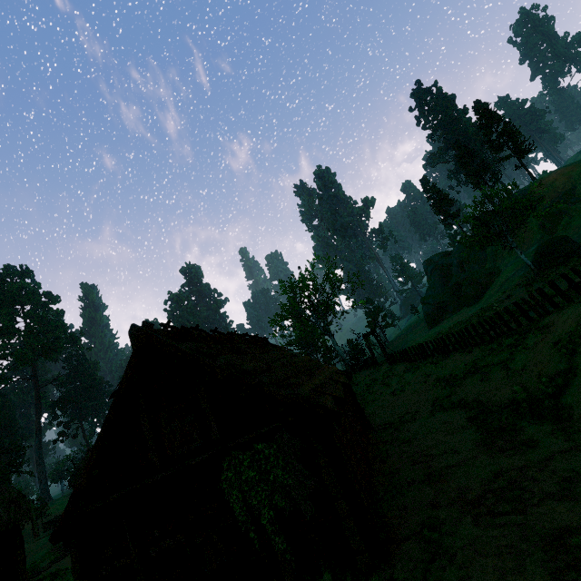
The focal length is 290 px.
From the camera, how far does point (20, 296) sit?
221 feet

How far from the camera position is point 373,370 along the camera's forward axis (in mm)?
30281

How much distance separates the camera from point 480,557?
5.63m

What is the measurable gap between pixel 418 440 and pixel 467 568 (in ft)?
24.4

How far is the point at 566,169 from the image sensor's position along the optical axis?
38844 mm

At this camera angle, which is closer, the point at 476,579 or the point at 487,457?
the point at 476,579

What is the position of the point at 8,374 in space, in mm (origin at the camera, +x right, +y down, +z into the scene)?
(-76048, 22655, 78375)

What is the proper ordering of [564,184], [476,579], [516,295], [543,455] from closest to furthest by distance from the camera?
1. [476,579]
2. [543,455]
3. [516,295]
4. [564,184]

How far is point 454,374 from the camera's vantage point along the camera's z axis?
16797mm

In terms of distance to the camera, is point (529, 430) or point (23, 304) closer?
point (529, 430)

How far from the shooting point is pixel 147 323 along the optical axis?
30.2 ft

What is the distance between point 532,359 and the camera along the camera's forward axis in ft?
39.9

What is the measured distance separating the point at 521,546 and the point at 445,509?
216cm

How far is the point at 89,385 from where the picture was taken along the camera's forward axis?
67.9 metres

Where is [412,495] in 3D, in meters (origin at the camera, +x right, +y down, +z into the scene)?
(3.67, 6.15, 8.73)

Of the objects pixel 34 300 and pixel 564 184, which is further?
pixel 34 300

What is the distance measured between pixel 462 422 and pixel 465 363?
5576mm

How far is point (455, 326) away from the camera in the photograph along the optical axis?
3134 centimetres

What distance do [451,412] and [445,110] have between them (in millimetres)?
82297

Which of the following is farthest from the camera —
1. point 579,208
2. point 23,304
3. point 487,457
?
point 23,304

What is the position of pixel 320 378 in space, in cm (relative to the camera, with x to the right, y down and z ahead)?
(125, 360, 1195)

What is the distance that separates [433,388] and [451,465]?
28.6 feet

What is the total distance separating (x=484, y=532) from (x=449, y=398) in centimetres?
1040
